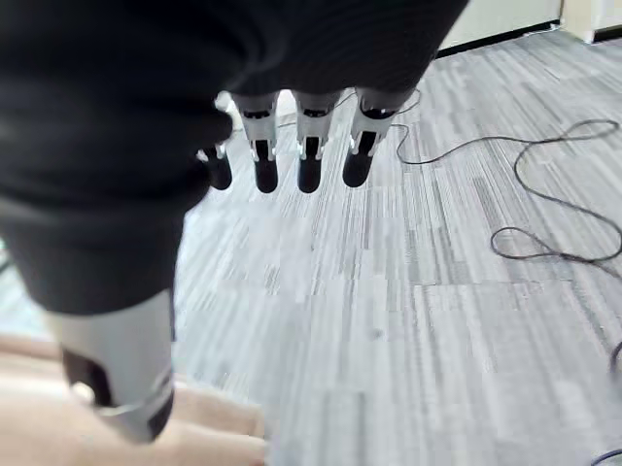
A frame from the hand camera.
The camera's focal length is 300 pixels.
Estimate the camera's range to point x=219, y=122. A rough figure will do. Say it as you would aloud.
=> Six centimetres
distance point x=219, y=122 and point x=166, y=32
A rough figure will do. Say it as you would aloud.
=> Two centimetres
What's the distance from my viewpoint to point x=76, y=380? A rough figure will do. Say it as you would aloud.
=> Seven centimetres
Camera-to-point x=166, y=32 range? A rough figure will do. Say it as you would aloud.
=> Four centimetres
I need to know which is nearer the camera, point x=45, y=40 or point x=99, y=292.
=> Point x=45, y=40
